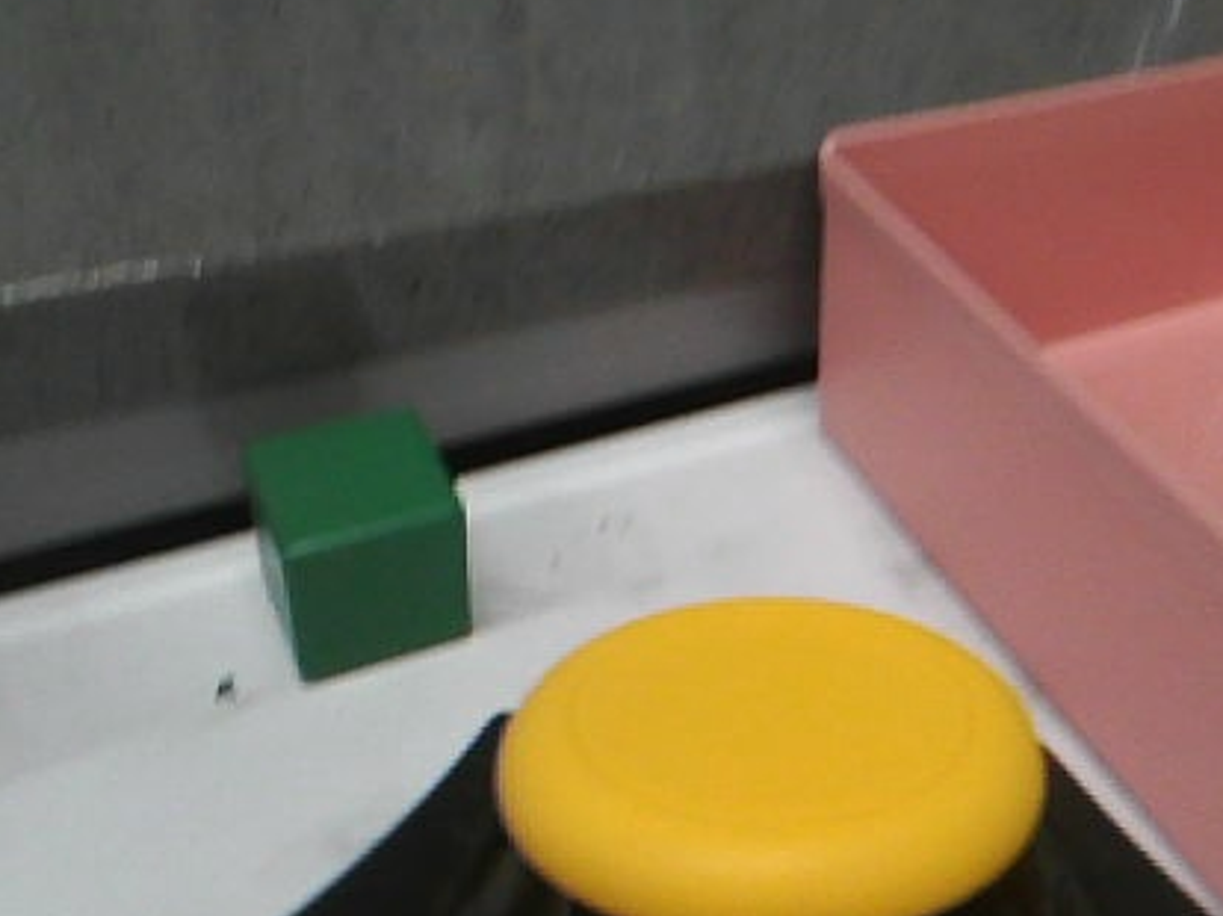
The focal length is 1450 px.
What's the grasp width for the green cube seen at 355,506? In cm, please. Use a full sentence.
The green cube seen at 355,506 has a width of 5.2 cm.
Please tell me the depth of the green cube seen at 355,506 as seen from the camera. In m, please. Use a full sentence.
In this image, the depth of the green cube seen at 355,506 is roughly 0.387 m.
